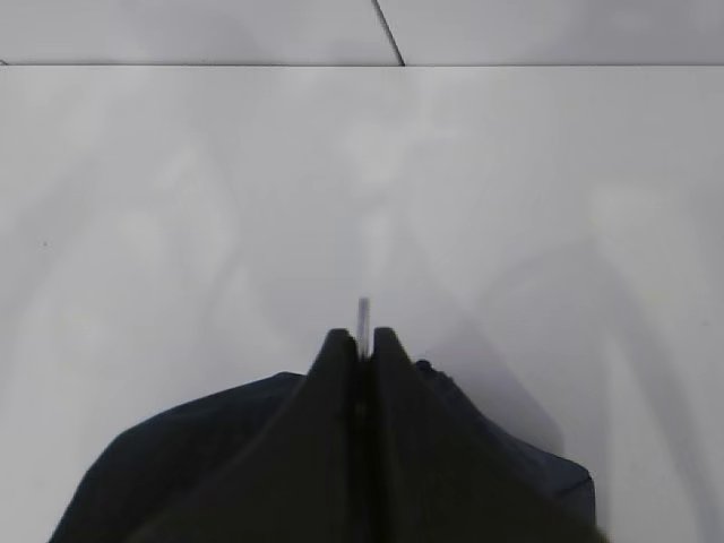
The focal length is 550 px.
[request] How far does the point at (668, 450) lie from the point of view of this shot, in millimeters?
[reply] 249 mm
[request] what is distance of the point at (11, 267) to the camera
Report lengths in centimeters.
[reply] 44.0 cm
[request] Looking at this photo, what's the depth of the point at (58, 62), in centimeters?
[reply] 50.1 cm
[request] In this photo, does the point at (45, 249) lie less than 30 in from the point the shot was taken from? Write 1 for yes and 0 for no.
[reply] 1
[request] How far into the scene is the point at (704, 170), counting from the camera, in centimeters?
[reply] 28.3 cm
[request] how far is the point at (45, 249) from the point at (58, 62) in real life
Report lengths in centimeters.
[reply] 18.2 cm
